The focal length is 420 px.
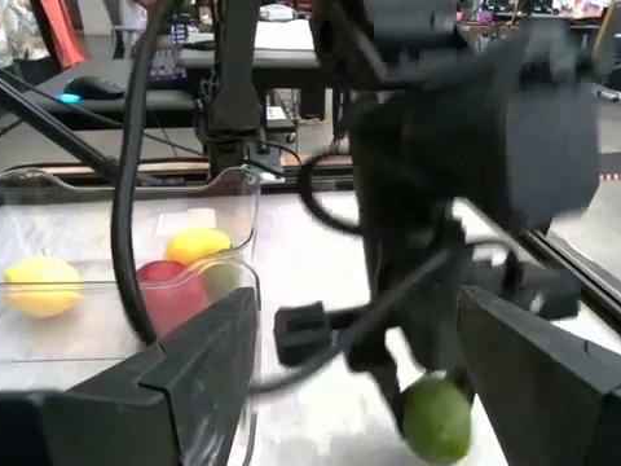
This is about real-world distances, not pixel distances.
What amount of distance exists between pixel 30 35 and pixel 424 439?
4.40 metres

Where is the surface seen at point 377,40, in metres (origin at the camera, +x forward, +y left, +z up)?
(0.220, -0.035, 0.101)

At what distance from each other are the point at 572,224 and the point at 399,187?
2783mm

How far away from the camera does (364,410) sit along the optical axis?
32.4cm

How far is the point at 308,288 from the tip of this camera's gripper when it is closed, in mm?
357

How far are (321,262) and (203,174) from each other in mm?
290

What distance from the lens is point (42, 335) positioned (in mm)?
377

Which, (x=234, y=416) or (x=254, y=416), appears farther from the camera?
(x=254, y=416)

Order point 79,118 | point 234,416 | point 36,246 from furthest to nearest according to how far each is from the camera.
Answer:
1. point 79,118
2. point 36,246
3. point 234,416

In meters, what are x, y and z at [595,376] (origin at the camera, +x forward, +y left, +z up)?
(0.061, -0.042, -0.021)

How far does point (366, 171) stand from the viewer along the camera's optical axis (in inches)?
9.38

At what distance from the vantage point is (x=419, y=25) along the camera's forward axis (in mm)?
228

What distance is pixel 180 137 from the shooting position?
1.04 m

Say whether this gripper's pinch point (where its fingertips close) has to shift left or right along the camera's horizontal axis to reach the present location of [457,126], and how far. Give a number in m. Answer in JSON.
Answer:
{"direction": "right", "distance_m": 0.052}

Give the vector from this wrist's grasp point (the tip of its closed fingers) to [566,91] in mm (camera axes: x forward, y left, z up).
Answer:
(59, -92, 76)

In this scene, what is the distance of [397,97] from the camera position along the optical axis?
8.47 inches

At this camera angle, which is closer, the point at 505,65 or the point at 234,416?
the point at 234,416

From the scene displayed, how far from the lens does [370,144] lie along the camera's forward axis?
231 millimetres

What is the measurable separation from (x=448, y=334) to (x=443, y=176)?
0.09m

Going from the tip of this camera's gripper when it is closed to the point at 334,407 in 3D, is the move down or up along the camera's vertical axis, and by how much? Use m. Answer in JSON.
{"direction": "down", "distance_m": 0.116}

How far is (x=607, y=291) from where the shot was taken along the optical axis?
0.43 m

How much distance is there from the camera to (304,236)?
1.861ft

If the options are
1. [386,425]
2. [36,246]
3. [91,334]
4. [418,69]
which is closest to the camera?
[418,69]

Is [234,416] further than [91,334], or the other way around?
[91,334]

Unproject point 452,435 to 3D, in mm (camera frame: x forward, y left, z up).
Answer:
(257, -88, -125)

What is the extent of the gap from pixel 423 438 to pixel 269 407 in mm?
121

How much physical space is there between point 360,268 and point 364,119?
29.0cm
